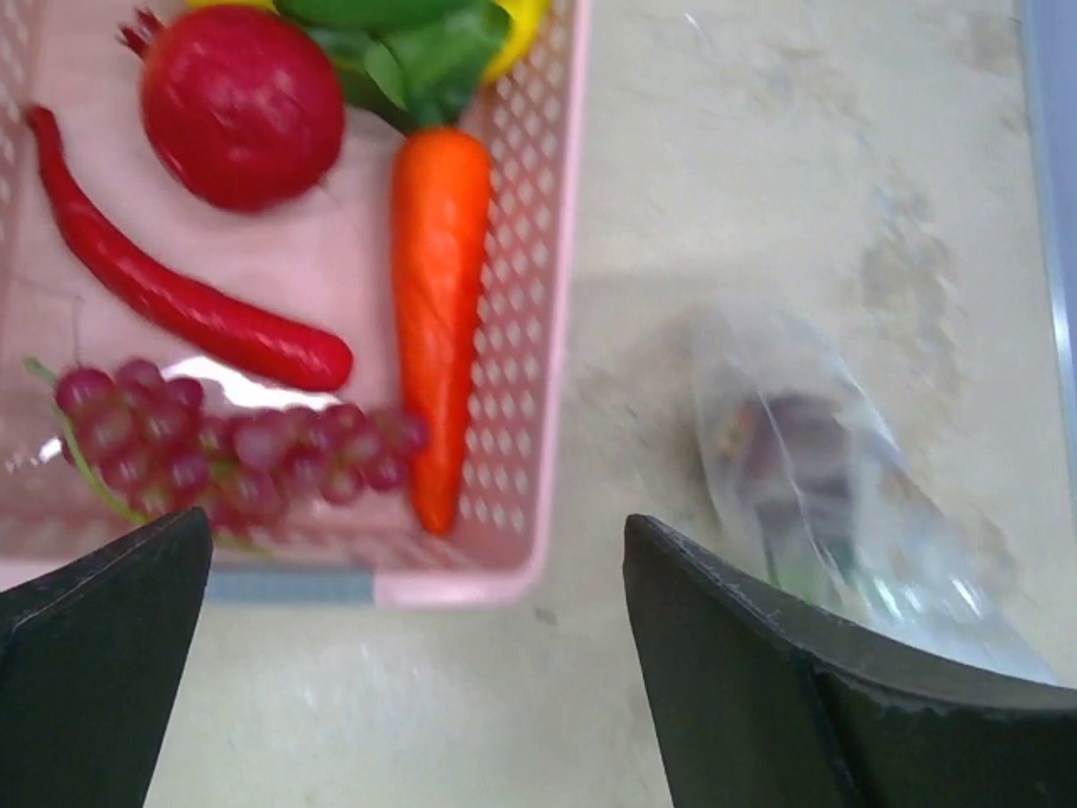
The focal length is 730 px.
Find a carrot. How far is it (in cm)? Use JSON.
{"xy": [443, 160], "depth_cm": 30.1}
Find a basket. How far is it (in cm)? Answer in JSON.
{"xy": [344, 556], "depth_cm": 26.7}
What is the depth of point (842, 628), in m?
0.089
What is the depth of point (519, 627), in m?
0.357
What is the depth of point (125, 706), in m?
0.109
